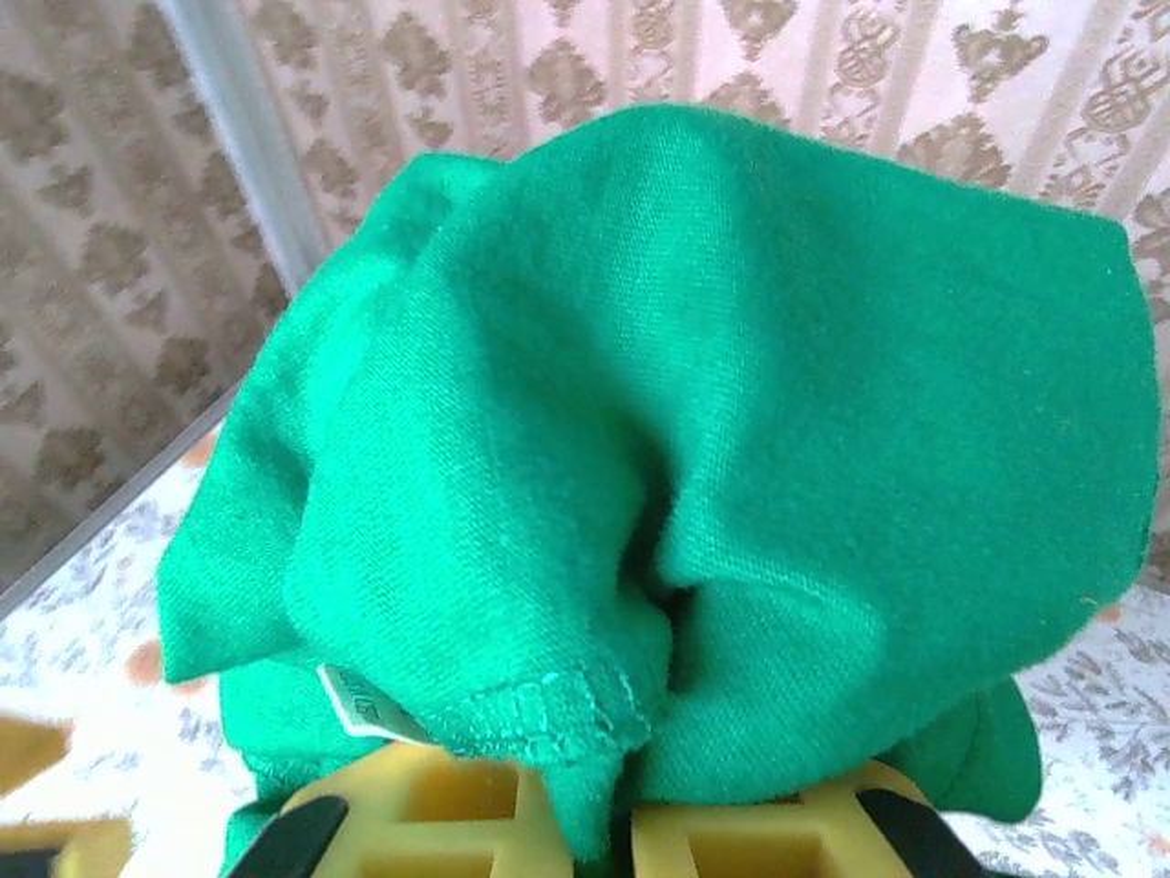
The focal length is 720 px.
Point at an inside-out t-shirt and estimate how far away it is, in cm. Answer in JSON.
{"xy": [732, 403], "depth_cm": 6.2}
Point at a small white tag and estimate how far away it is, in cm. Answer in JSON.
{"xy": [357, 705], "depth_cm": 7.2}
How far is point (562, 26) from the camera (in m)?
0.512
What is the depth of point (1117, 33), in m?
0.372
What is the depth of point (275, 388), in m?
0.080
